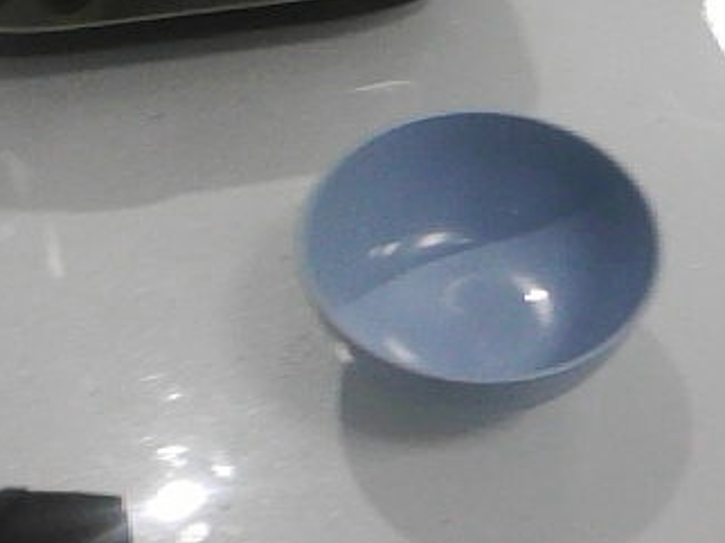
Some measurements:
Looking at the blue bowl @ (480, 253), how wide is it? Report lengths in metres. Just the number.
0.130
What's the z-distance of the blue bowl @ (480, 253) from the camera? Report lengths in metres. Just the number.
0.463
